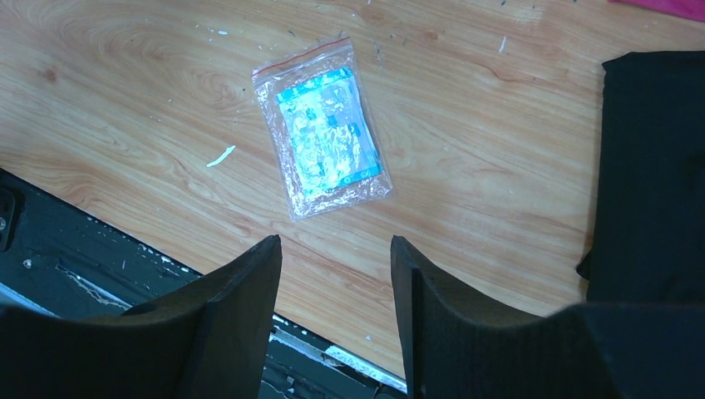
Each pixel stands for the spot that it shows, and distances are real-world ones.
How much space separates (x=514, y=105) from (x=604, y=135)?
0.061 metres

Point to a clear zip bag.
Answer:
(327, 141)

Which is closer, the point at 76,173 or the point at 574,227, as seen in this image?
the point at 574,227

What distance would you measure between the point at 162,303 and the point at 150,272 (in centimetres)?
31.3

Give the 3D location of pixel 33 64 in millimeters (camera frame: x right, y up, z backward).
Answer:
(-320, 135, -359)

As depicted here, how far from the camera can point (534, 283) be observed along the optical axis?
10.40 inches

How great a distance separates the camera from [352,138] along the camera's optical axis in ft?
0.923

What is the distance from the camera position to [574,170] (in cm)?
25.1

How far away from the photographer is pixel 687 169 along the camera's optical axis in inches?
8.57

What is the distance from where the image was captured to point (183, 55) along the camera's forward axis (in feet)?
1.041

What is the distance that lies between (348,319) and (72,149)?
1.057ft

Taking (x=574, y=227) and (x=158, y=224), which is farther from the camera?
(x=158, y=224)

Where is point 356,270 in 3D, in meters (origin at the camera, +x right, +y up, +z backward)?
(0.006, -0.060, -0.297)

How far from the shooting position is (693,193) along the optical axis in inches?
8.56

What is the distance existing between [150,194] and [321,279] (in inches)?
7.23

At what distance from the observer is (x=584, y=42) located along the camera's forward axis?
242mm

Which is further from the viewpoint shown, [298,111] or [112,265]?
[112,265]

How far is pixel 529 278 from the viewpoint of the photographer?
0.265 metres
